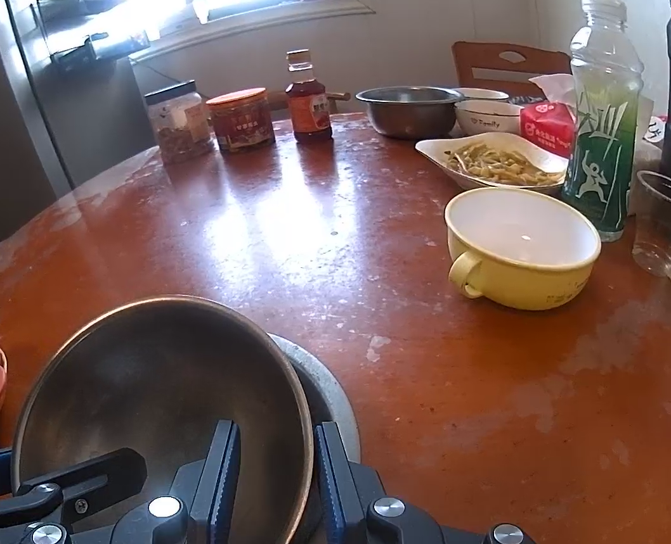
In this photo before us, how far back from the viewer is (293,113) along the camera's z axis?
0.58 meters

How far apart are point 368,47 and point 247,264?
4.142ft

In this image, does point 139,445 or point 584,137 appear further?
point 584,137

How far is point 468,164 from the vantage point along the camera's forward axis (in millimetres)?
421

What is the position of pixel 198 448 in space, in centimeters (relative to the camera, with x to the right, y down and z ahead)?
(-5.5, 7.2, 14.1)

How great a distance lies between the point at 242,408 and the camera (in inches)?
5.44

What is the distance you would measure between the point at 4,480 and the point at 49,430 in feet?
0.10

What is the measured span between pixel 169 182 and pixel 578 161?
0.54 meters

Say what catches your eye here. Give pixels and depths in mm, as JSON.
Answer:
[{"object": "yellow cup-bowl", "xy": [522, 243], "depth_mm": 276}]

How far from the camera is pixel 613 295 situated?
0.25 m

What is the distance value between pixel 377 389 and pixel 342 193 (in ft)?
0.86

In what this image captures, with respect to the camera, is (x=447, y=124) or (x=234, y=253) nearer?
(x=234, y=253)

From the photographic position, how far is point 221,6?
1216 millimetres

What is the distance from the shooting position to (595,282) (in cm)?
26.2

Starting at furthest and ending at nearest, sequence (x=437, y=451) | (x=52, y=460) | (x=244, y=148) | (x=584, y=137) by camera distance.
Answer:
(x=244, y=148), (x=584, y=137), (x=437, y=451), (x=52, y=460)

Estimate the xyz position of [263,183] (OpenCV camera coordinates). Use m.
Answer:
(-0.088, -0.113, 0.481)

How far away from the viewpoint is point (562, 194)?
0.33 m

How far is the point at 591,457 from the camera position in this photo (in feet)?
0.50
